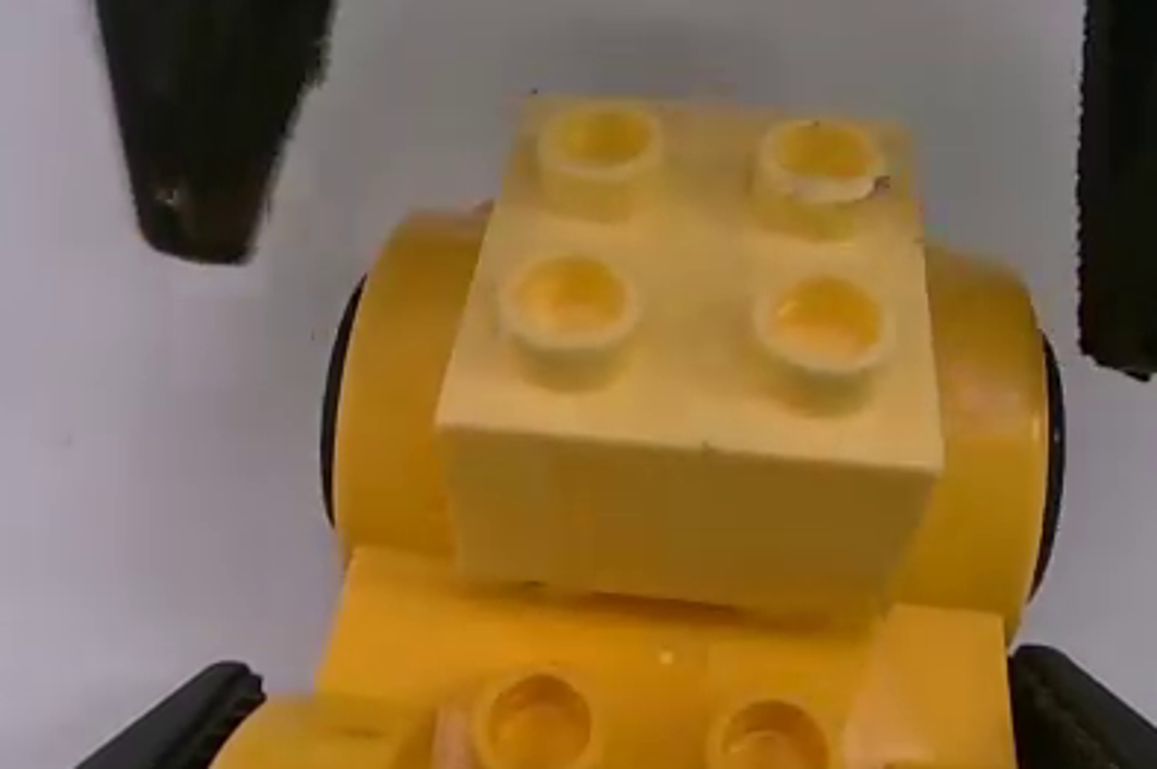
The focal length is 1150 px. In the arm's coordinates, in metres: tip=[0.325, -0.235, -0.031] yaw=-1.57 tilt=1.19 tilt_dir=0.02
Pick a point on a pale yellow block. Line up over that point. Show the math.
Pale yellow block: at (685, 362)
Where the gripper would land: (627, 720)
Offset right in the picture ~ 0.006 m
Offset up in the picture ~ 0.009 m
Picture right, in the arm's axes = (cos(yaw), sin(yaw)) = (cos(-1.57), sin(-1.57)) = (0.001, -1.000)
Picture up, in the arm's axes = (-sin(yaw), cos(yaw)) = (1.000, 0.001)
Move = offset right * picture right + offset up * picture up = 0.006 * (0.001, -1.000) + 0.009 * (1.000, 0.001) = (0.009, -0.006) m
Target = tip + move = (0.325, -0.235) + (0.009, -0.006) = (0.334, -0.241) m
Distance to move = sqrt(0.009**2 + (-0.006)**2) = 0.011 m
Lined up before the move (within 0.02 m)? 0.011 < 0.02, so yes
